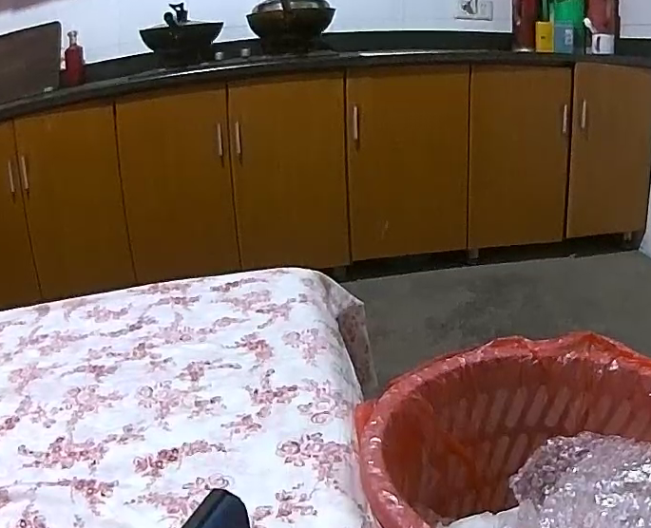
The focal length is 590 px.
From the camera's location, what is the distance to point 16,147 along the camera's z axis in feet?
5.764

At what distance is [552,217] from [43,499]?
78.66 inches

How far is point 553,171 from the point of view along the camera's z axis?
1969mm

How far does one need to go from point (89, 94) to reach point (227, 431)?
1648 mm

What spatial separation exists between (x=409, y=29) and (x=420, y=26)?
0.051 m

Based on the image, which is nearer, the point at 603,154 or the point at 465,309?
the point at 465,309

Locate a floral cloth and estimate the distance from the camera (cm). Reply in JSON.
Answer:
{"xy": [96, 409], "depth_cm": 46.2}

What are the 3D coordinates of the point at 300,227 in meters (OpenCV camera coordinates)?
(-0.084, -0.121, 1.955)

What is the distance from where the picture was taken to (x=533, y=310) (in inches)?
67.16

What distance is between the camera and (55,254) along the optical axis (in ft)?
6.181

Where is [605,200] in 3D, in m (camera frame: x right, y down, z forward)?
(1.042, -0.257, 2.022)

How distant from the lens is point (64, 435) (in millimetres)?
431

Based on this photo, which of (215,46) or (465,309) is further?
(215,46)

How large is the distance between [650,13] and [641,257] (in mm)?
992

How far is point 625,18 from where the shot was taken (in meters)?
2.035

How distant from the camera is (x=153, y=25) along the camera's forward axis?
2.186 meters

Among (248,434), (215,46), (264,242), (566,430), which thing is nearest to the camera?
(248,434)

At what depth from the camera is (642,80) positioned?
186.9 cm
